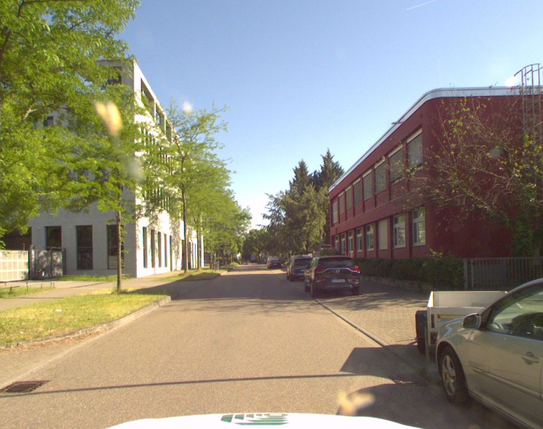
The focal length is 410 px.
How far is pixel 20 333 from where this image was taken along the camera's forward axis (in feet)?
25.4

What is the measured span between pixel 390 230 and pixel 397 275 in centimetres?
688

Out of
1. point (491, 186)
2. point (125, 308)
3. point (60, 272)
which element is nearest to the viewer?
point (125, 308)

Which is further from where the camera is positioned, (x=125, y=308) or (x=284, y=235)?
(x=284, y=235)

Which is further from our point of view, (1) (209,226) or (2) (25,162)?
(1) (209,226)

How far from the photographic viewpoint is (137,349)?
6.87m

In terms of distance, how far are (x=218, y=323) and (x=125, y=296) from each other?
7.08 metres

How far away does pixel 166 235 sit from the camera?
155 ft

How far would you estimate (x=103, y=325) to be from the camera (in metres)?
9.01

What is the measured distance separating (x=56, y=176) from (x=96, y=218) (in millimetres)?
20863

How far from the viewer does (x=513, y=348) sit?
329 cm

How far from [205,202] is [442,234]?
2059 cm

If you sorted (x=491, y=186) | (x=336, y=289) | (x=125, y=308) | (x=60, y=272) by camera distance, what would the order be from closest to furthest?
(x=125, y=308) → (x=336, y=289) → (x=491, y=186) → (x=60, y=272)

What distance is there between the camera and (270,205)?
195ft

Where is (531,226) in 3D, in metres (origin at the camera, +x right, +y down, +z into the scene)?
(11.44, 0.60, 18.93)

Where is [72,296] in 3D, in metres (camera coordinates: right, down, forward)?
(-7.95, 3.23, 15.70)

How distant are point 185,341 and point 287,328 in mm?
2351

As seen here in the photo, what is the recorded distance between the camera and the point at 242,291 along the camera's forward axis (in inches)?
753

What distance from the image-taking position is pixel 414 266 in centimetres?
1698

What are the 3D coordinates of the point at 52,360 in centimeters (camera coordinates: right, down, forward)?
(-356, 233, 628)

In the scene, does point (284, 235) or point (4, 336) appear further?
point (284, 235)

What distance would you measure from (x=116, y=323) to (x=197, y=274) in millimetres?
27657

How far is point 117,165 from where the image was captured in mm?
14999
